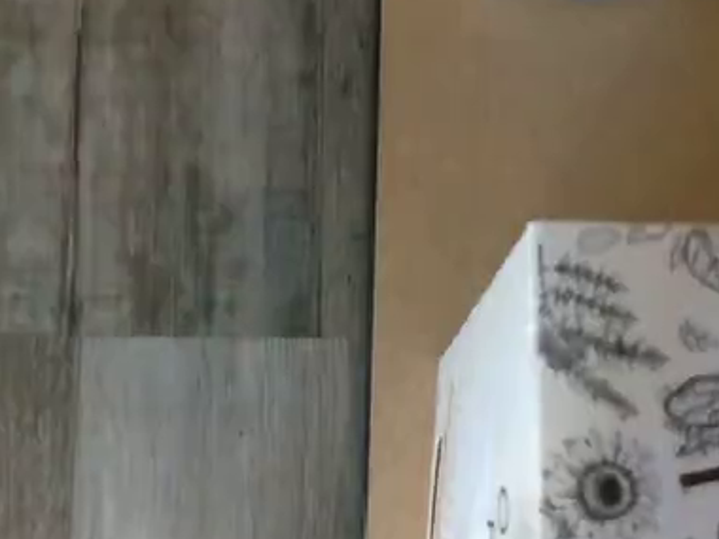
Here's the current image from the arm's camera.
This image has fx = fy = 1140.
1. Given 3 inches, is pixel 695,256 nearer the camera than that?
No.
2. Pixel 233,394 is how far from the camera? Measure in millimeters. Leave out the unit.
398
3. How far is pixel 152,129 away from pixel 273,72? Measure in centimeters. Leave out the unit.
4.8
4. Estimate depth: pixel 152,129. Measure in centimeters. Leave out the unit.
41.5
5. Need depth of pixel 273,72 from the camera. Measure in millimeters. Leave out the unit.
420
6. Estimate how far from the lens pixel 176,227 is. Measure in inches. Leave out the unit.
16.1
